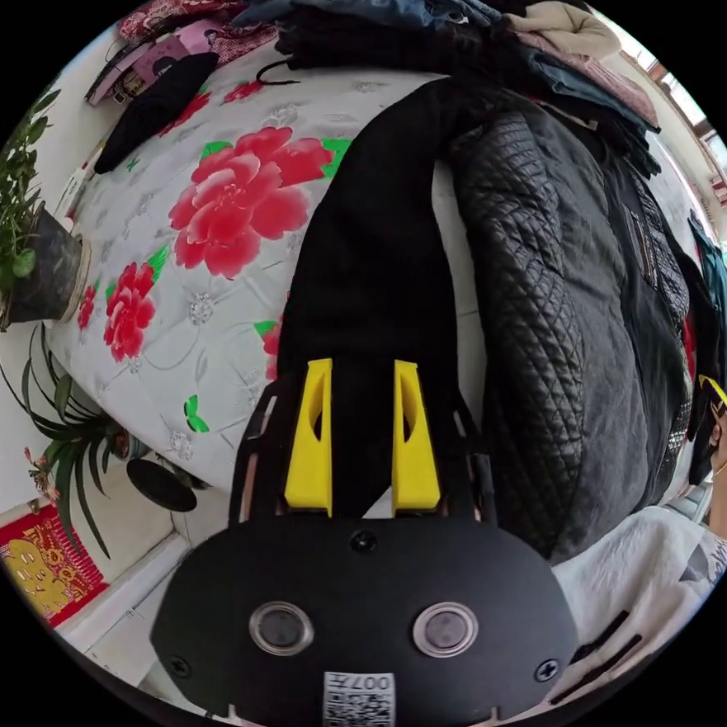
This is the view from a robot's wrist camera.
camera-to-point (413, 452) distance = 7 cm.
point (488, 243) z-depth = 13 cm.
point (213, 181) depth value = 17 cm.
